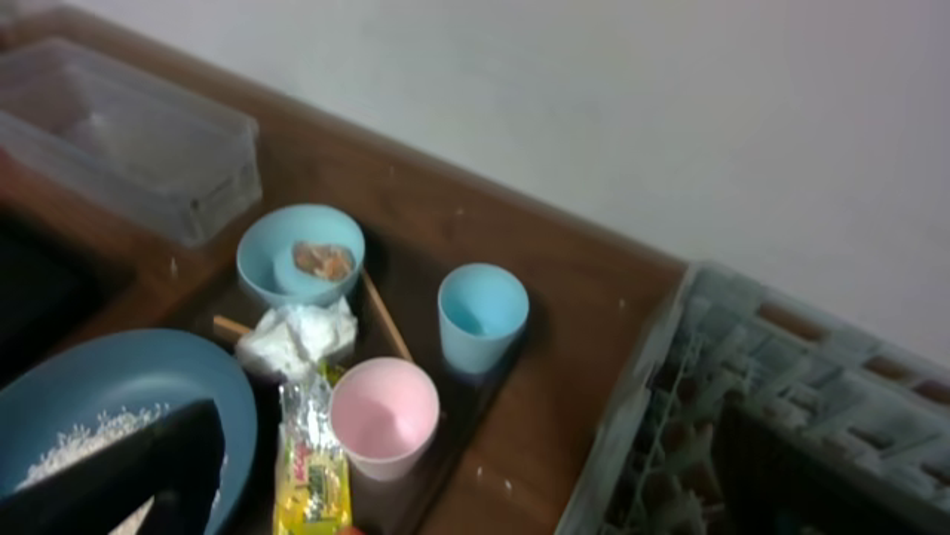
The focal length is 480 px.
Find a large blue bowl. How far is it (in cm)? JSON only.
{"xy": [315, 223], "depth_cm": 50.7}
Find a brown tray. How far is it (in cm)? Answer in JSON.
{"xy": [391, 504], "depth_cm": 37.5}
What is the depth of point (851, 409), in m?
0.443
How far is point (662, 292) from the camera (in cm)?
54.9
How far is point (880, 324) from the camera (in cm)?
51.7
